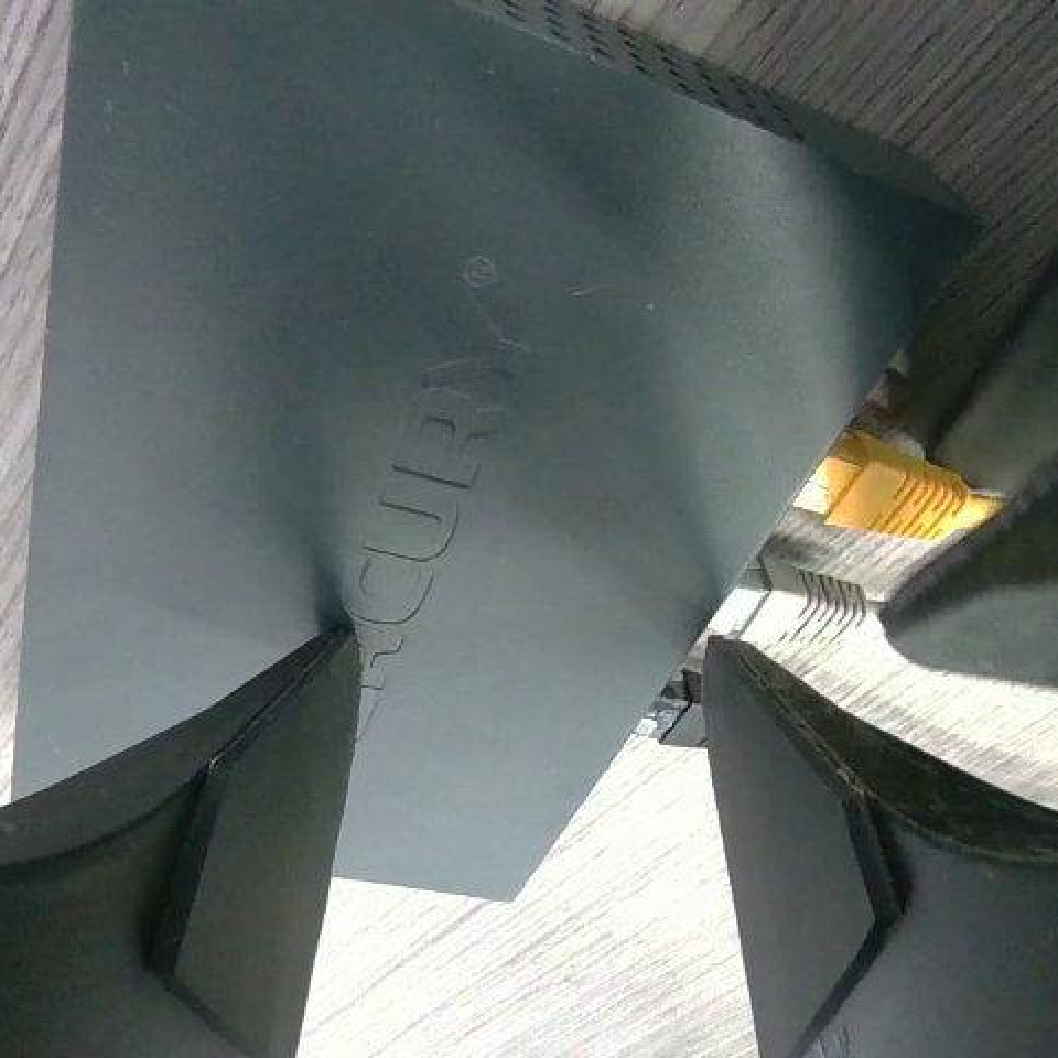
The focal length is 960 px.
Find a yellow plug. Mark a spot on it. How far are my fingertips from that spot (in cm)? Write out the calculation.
Where the fingertips would meet: at (523, 648), depth ≈ 14.9 cm
Yellow plug: at (878, 490), depth ≈ 14.6 cm
Ahead = object depth − fingertip depth = 14.6 − 14.9 = -0.3 cm
Right of the fingertips ≈ 5.4 cm
Down from the fingertips ≈ -2.4 cm
Straight-line distance = √(ahead² + right² + down²) = √((-0.3)² + 5.4² + (-2.4)²) = 5.9 cm
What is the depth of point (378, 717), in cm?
15.9
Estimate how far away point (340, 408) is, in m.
0.120
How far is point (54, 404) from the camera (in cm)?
11.7
